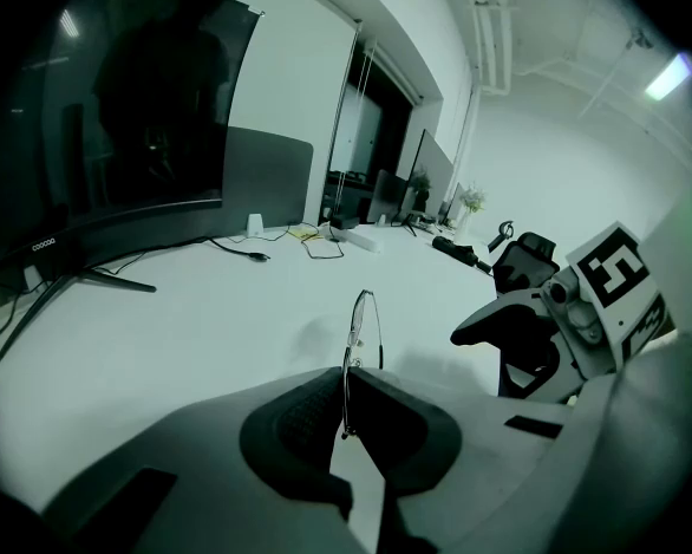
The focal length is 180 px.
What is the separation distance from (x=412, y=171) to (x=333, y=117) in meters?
0.44

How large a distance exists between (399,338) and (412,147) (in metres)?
1.66

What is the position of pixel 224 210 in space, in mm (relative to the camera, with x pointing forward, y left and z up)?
(362, 285, 158)

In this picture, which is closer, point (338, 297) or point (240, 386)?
point (240, 386)

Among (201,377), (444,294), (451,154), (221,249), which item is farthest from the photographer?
(451,154)

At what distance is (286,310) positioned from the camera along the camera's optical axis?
0.831 feet

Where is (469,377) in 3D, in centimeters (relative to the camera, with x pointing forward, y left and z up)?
(20.6, -17.7, -14.3)

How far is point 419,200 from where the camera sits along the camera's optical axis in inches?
35.52

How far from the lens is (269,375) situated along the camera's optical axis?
0.17 metres

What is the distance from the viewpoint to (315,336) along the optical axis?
0.23 metres

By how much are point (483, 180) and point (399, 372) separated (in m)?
3.00

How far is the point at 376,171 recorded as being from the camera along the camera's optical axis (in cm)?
135.9

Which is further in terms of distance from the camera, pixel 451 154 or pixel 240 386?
pixel 451 154

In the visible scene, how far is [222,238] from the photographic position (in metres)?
0.39

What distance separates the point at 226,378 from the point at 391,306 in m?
0.27

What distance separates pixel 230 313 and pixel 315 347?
0.13 meters

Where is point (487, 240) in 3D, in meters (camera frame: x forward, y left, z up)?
(2.157, -2.017, 0.536)

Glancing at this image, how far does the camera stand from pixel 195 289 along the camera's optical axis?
23.4 cm

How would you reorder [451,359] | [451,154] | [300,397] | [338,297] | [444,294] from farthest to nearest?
[451,154], [444,294], [338,297], [451,359], [300,397]

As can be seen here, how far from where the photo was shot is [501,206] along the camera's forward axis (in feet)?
6.39

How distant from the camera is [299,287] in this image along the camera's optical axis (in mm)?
304

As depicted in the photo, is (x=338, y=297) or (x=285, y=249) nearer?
(x=338, y=297)

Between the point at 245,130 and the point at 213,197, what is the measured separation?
177 millimetres
